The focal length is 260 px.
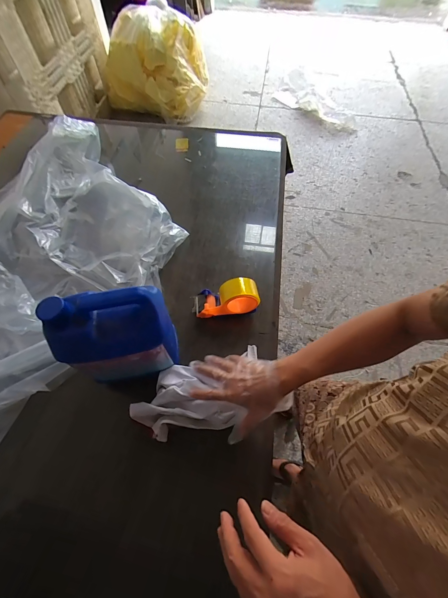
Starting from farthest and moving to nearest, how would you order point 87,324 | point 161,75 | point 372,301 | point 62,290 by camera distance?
point 161,75, point 372,301, point 62,290, point 87,324

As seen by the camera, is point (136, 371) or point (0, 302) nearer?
point (136, 371)

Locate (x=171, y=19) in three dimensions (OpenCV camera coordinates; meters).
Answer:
(-0.396, -2.095, 1.960)

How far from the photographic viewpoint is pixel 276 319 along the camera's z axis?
684mm

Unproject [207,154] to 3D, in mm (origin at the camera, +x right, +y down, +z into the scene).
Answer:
(-63, -561, 1013)

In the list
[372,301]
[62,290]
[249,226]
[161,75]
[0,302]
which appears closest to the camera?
[0,302]

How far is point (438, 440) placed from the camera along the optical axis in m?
0.221

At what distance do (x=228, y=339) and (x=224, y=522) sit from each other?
1.267 ft

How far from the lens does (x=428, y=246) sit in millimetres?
1867

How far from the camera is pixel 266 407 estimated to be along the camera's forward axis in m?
0.443

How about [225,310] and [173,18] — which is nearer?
[225,310]

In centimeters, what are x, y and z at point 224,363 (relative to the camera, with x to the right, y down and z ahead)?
(0.2, 12.5, 50.8)

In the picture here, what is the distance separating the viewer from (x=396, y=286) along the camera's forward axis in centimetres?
167.8

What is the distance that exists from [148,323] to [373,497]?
35.0 centimetres

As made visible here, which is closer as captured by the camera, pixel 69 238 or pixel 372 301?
pixel 69 238

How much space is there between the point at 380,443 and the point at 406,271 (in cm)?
183.4

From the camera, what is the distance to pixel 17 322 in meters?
0.626

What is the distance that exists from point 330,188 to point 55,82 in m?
2.185

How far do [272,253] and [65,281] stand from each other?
1.917ft

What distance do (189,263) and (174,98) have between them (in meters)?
2.179

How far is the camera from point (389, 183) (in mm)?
2244

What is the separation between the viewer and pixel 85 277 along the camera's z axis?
0.699 metres

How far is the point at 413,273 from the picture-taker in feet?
5.681
